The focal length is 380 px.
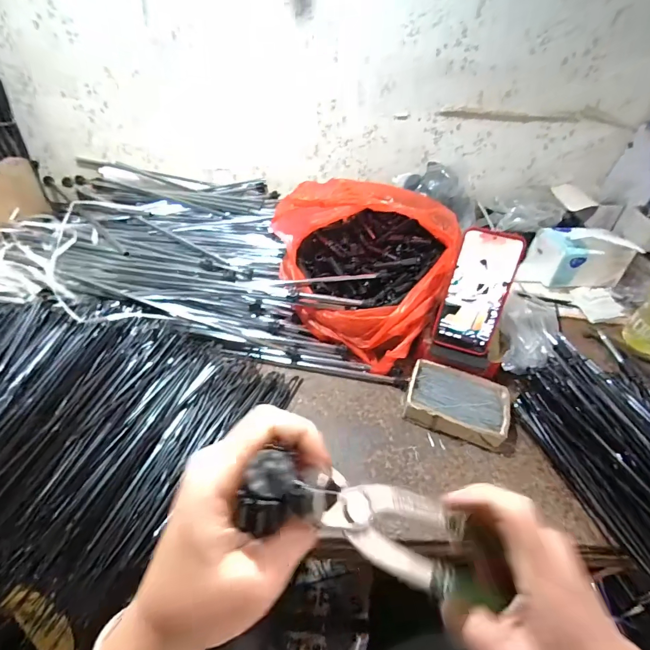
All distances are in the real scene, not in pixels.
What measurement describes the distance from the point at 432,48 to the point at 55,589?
2.923 ft

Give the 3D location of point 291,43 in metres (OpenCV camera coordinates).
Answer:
(-0.059, -0.491, 0.656)

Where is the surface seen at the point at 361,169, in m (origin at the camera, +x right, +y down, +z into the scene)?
(0.078, -0.330, 0.797)

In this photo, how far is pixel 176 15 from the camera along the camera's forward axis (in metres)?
0.60

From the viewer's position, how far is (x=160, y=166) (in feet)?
2.57

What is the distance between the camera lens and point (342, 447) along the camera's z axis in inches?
18.89

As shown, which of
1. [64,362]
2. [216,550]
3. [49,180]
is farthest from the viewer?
[49,180]

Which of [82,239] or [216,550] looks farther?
[82,239]

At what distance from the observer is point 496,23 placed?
0.61 metres

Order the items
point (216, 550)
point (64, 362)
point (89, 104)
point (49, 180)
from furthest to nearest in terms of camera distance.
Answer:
point (49, 180), point (89, 104), point (64, 362), point (216, 550)

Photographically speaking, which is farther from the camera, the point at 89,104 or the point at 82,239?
the point at 89,104

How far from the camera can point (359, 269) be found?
58.8cm

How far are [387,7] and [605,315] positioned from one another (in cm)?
66.9

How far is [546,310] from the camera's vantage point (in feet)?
2.23

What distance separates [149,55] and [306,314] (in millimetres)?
527

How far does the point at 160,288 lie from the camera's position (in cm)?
57.3

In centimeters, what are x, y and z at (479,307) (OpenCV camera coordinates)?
(21.1, -2.4, 51.3)

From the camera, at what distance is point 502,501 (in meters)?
0.21

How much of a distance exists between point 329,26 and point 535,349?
24.45 inches

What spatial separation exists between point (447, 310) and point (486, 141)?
457 mm

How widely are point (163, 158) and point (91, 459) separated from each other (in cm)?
61.9

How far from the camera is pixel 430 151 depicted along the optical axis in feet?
2.53
